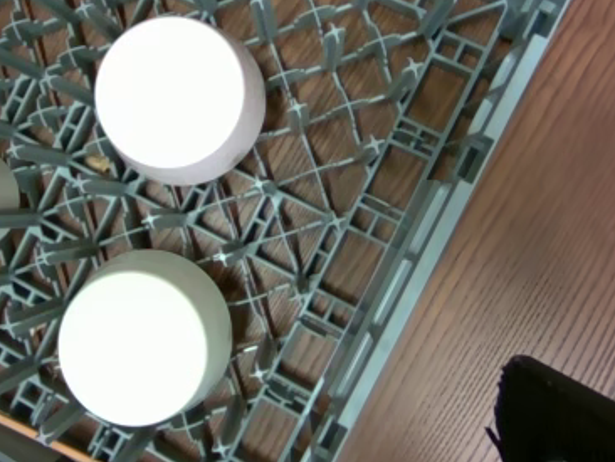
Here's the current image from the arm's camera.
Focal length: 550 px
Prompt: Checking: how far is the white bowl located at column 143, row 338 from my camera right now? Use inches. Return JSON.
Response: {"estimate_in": 13.5}

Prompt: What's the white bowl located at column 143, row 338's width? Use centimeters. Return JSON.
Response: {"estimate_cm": 11.4}

